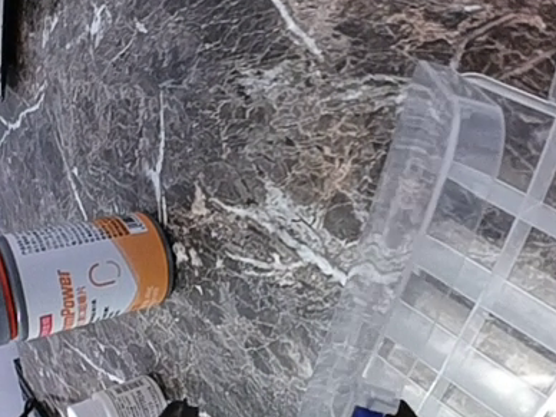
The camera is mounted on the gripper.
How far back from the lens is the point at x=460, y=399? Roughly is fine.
6 in
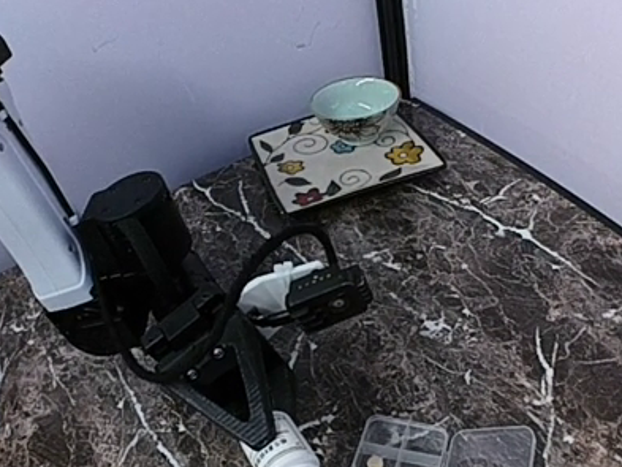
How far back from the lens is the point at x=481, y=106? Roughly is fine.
28 in
